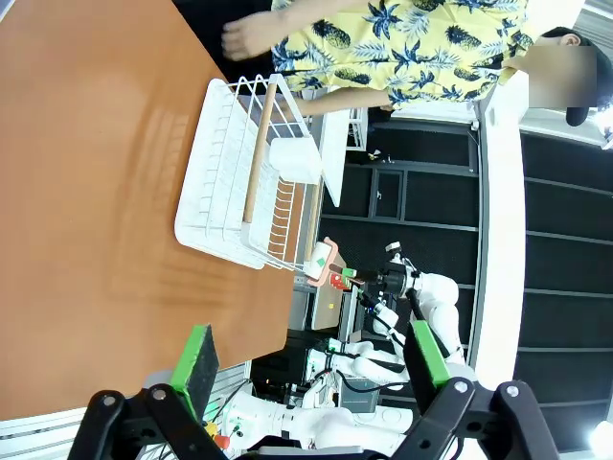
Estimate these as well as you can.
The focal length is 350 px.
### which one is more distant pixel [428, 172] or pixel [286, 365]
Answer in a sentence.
Of the two, pixel [428, 172] and pixel [286, 365], the farther is pixel [428, 172].

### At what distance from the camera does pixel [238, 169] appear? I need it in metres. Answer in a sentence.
The estimated depth of pixel [238, 169] from the camera is 0.75m.

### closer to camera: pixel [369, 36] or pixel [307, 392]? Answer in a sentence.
When pixel [369, 36] and pixel [307, 392] are compared by distance to the camera, the closer is pixel [369, 36].

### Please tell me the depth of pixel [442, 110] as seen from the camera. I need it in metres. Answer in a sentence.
Relative to the camera, pixel [442, 110] sits at a depth of 3.85m.

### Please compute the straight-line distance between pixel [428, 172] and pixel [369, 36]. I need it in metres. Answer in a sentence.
The direct distance between pixel [428, 172] and pixel [369, 36] works out to 3.44m.

